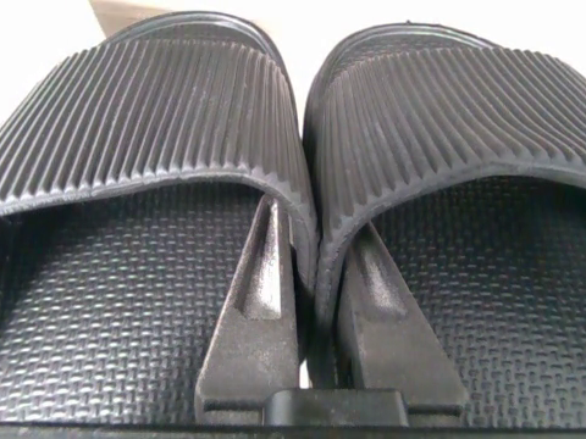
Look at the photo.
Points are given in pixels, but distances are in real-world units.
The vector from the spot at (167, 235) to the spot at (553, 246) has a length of 10 cm.
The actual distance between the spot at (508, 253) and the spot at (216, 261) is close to 8 cm.
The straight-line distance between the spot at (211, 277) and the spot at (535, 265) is 9 cm.
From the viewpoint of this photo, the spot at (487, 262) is 11 cm away.
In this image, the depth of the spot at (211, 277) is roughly 10 cm.
